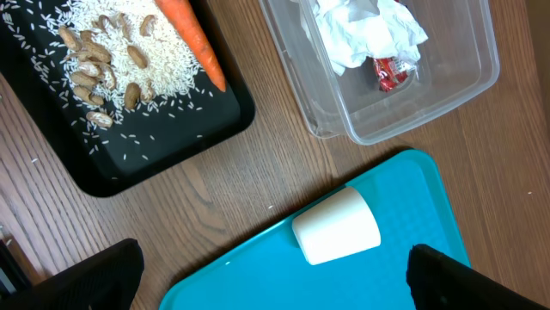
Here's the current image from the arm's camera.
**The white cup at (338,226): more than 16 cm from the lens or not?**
yes

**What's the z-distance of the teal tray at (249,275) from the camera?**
35.6 cm

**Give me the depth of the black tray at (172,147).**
31.4 cm

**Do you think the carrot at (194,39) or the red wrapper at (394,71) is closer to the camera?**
the carrot

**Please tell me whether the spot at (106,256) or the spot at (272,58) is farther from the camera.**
the spot at (272,58)

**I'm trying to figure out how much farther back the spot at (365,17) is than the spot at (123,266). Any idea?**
21.7 cm

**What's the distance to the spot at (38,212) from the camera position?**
28.9 cm

